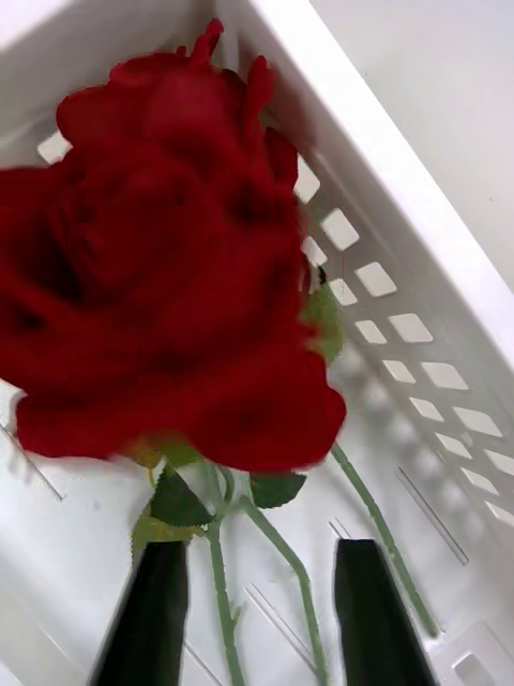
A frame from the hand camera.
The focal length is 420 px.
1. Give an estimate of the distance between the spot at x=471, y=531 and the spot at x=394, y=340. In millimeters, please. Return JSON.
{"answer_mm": 138}
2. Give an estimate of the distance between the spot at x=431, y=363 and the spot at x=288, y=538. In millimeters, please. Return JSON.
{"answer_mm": 129}
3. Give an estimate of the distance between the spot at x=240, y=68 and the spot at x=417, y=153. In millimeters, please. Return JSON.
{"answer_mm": 133}
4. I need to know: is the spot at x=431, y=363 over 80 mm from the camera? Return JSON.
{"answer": true}
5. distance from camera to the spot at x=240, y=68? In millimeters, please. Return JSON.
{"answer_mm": 151}
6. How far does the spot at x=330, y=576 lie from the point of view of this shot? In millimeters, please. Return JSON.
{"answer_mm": 240}
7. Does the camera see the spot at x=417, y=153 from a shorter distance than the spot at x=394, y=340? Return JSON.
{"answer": false}
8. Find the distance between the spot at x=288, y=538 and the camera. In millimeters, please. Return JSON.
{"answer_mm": 238}
